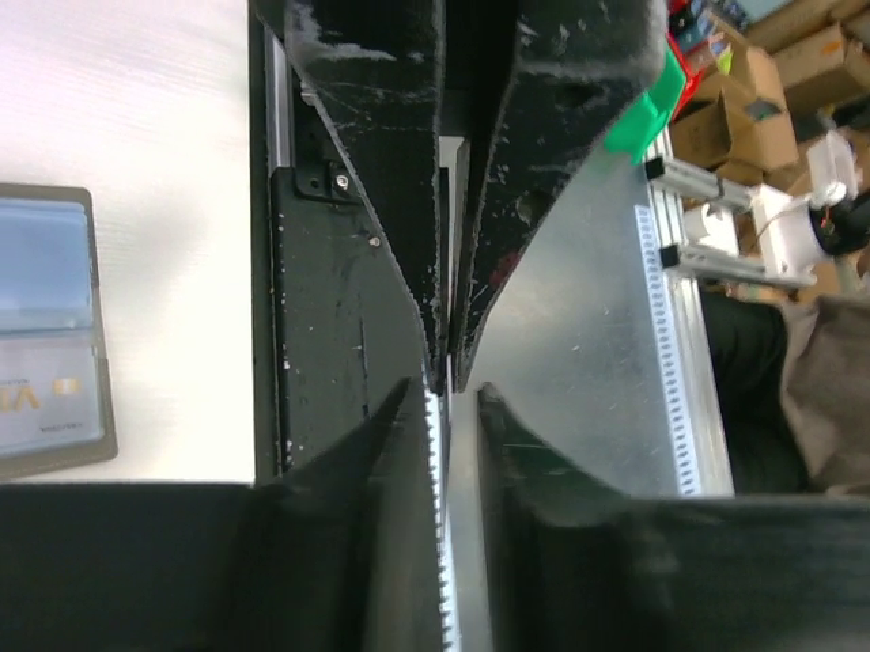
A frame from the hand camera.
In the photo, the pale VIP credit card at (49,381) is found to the left of the gripper.
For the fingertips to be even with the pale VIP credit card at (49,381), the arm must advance 3.0 inches.
